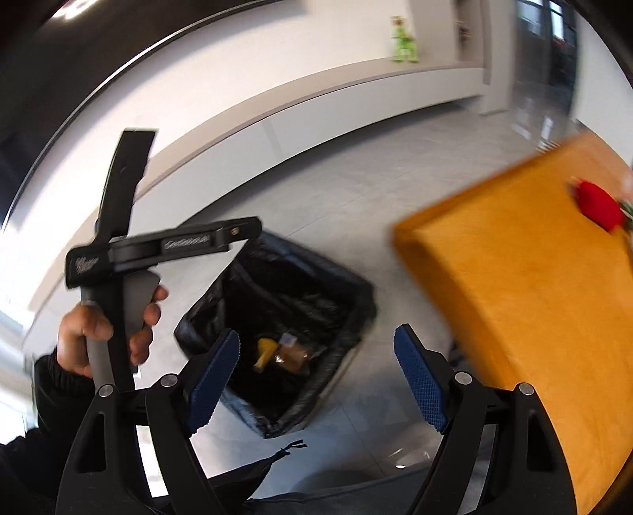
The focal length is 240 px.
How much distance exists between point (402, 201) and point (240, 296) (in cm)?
58.8

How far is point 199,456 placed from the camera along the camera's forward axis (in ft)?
1.536

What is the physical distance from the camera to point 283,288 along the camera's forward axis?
1.932 ft

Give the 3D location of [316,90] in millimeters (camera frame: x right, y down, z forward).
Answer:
(-2, -576, 640)

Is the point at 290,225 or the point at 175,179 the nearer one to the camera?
the point at 175,179

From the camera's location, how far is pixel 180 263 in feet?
2.910

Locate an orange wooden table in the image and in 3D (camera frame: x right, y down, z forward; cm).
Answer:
(514, 285), at (14.7, 1.4, 13.7)

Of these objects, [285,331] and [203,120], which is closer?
[285,331]

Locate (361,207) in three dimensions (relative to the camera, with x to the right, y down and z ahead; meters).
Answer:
(0.146, -0.199, 0.786)

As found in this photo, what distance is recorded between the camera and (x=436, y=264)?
0.164 meters

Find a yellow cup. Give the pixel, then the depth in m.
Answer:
(264,352), 0.551 m

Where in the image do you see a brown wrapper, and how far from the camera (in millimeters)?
[292,354], 541 millimeters

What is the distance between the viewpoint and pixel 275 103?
64.3cm

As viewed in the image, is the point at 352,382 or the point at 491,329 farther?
the point at 352,382

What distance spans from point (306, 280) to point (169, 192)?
1.724 ft

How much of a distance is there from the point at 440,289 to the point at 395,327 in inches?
17.19

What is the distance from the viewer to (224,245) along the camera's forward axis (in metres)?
0.175

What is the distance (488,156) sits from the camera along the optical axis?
795mm

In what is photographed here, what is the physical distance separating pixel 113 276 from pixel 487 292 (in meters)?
0.272

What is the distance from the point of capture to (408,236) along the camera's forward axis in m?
0.184
